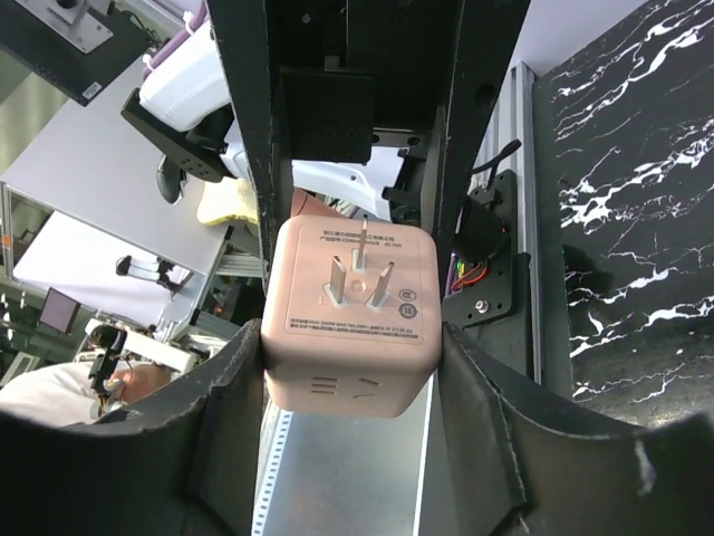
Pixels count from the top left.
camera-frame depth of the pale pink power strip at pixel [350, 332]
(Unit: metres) That's 0.127 metres.
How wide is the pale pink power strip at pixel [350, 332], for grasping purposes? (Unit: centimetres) Maybe 5.3 centimetres.
